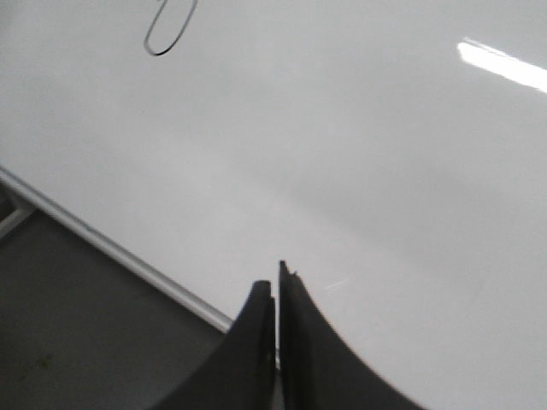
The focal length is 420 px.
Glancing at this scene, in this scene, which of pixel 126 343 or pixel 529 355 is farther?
pixel 126 343

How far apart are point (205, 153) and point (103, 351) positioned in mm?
867

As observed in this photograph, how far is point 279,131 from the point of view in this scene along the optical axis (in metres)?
0.34

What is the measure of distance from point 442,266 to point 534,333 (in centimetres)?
7.5

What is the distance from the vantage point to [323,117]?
0.33 metres

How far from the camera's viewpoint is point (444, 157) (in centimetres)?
29.6

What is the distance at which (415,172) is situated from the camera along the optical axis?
1.006 feet

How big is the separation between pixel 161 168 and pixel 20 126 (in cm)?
19.6

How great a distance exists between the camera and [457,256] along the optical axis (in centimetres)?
30.9

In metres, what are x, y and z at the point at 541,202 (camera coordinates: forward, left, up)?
(0.278, -0.177, -0.005)

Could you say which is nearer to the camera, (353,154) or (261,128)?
(353,154)

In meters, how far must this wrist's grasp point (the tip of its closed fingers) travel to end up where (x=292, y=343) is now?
0.04

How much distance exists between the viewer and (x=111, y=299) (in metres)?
1.09

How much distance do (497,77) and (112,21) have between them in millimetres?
326

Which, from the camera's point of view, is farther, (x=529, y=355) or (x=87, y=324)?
(x=87, y=324)

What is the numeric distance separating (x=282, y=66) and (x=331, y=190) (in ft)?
0.35

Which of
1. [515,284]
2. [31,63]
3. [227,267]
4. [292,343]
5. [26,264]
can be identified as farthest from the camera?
[26,264]

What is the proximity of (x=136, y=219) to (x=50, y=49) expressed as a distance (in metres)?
0.19

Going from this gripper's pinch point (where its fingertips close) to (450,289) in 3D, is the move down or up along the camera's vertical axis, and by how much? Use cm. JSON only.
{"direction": "down", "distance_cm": 3.9}

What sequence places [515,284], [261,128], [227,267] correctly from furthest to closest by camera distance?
1. [227,267]
2. [261,128]
3. [515,284]

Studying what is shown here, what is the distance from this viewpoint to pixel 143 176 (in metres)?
0.42

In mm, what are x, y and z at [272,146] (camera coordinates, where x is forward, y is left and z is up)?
(352, -1, 41)

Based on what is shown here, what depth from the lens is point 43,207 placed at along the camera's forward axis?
0.49m

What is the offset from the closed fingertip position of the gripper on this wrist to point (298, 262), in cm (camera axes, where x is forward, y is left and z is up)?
(25.1, -2.1, -2.7)

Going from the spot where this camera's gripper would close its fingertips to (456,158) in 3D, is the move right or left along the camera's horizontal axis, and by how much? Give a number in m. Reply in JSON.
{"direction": "right", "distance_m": 0.126}

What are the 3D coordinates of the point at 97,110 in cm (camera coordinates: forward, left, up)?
(42.5, 17.4, 8.5)

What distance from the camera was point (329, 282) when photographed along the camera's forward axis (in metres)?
0.36
